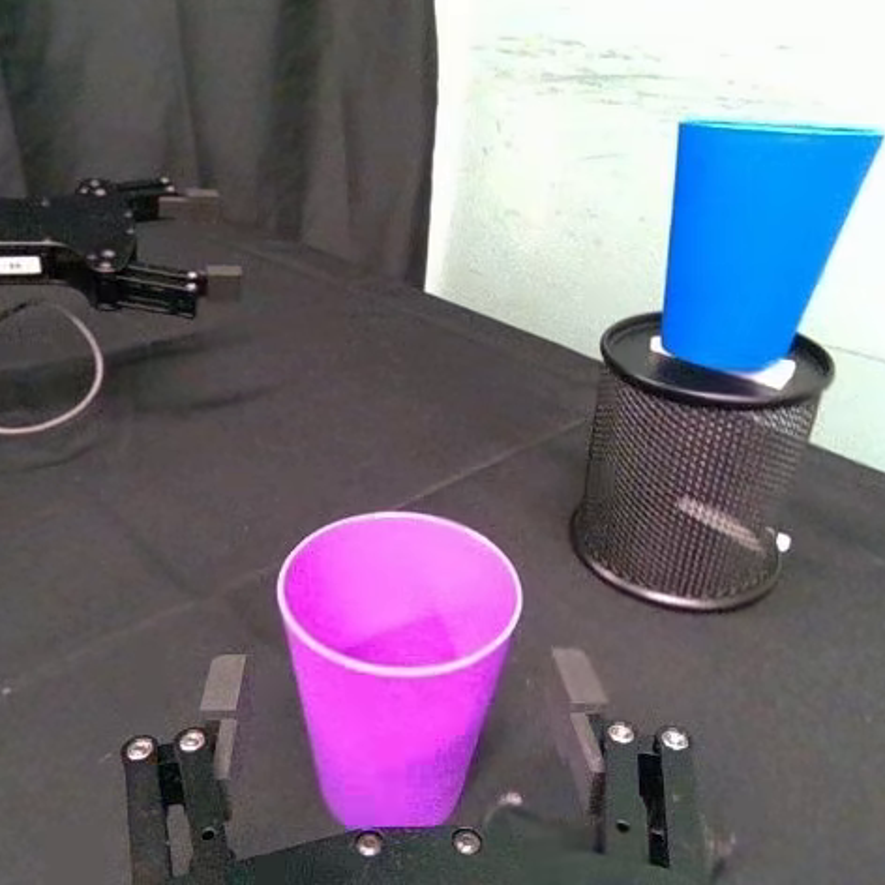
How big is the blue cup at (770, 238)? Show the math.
Physical span ≈ 8.2 cm
Endpoints: (759, 367), (781, 125)
Apparent span = √((781 − 759)² + (367 − 125)²) = 243 px
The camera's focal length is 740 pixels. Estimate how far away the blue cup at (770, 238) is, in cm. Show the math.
Depth = focal length × physical span ÷ apparent span = 740 × 8.2 ÷ 243 = 25.0 cm
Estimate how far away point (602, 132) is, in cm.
78.7
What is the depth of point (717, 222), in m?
0.246
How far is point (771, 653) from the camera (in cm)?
28.1
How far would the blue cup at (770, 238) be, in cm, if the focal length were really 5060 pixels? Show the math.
Depth = focal length × physical span ÷ apparent span = 5060 × 8.2 ÷ 243 = 170.7 cm
